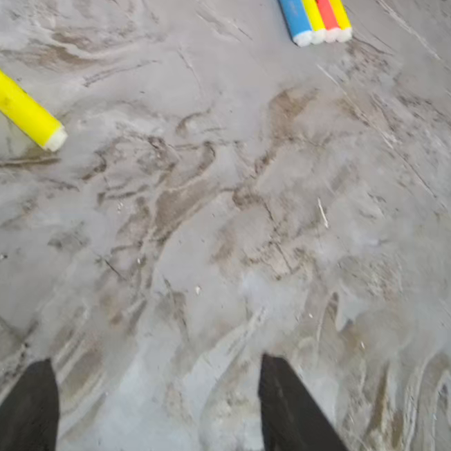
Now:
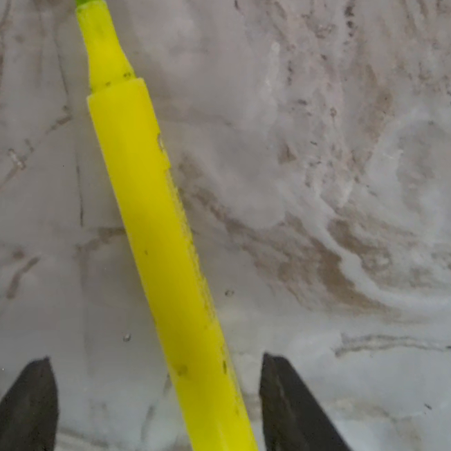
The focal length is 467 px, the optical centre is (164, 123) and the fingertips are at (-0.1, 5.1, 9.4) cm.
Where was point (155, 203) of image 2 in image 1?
out of view
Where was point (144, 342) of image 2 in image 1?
out of view
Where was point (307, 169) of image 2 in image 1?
[28, 18]
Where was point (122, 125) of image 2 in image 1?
out of view
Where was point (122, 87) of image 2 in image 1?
out of view
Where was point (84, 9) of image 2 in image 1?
out of view
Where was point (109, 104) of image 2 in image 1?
out of view
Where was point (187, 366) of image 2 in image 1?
[7, 98]
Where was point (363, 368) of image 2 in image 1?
[101, 87]
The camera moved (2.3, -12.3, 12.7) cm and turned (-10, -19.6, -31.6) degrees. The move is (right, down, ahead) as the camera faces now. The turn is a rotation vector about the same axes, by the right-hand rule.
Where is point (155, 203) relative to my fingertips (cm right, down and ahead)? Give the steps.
Match in image 1: out of view, so can't triangulate
Estimated depth ~ 11.0 cm
Right of the camera ~ -0.2 cm
Down from the camera ~ 1.7 cm
Offset = (right, down, depth) - fingertips = (-0.2, 1.7, 11.0) - (-0.1, 5.1, 9.4) = (-0.1, -3.4, 1.6) cm
Between the fingers? no
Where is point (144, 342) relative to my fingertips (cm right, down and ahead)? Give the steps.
Match in image 1: out of view, so can't triangulate
Estimated depth ~ 12.1 cm
Right of the camera ~ -0.5 cm
Down from the camera ~ 5.3 cm
Offset = (right, down, depth) - fingertips = (-0.5, 5.3, 12.1) - (-0.1, 5.1, 9.4) = (-0.4, 0.2, 2.7) cm
Between the fingers? no
